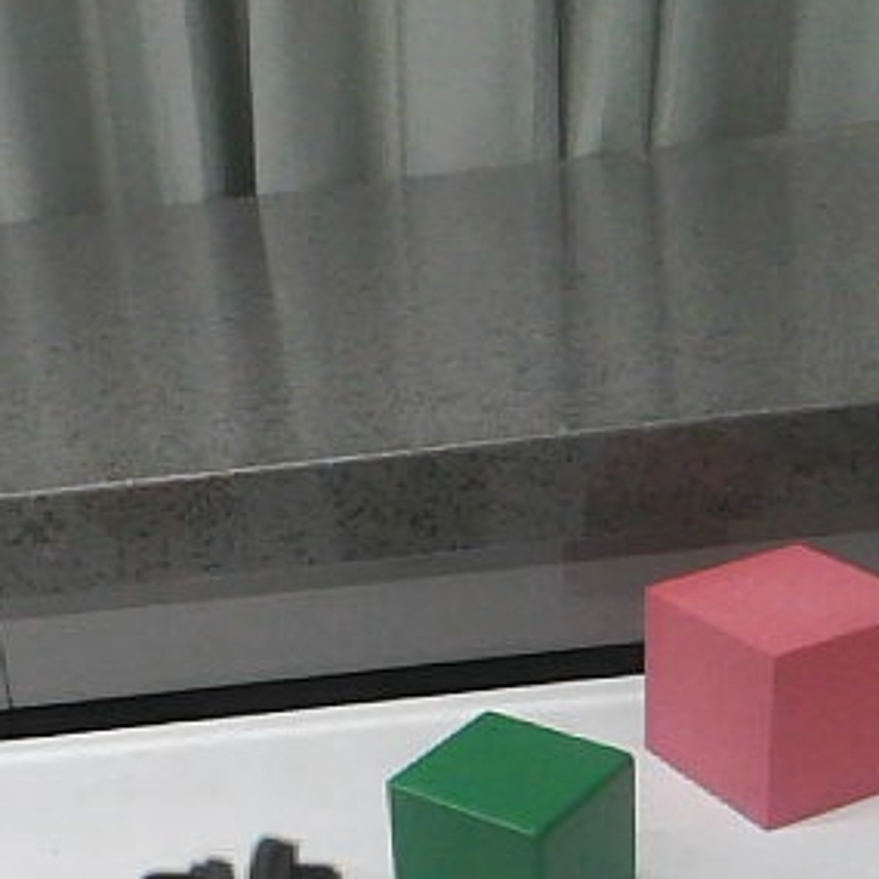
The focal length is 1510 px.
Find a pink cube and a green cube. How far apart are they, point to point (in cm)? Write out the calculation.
Pink cube: at (784, 655), depth ≈ 43.4 cm
Green cube: at (513, 815), depth ≈ 39.1 cm
Difference in the image plane ≈ 9.4 cm
Depth difference = 43.4 - 39.1 = 4.3 cm
Distance = sqrt(difference in the image plane^2 + depth difference^2) = sqrt(9.4^2 + 4.3^2) = 10.3 cm
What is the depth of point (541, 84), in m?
1.078
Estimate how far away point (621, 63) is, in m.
1.071
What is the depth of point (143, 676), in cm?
56.8
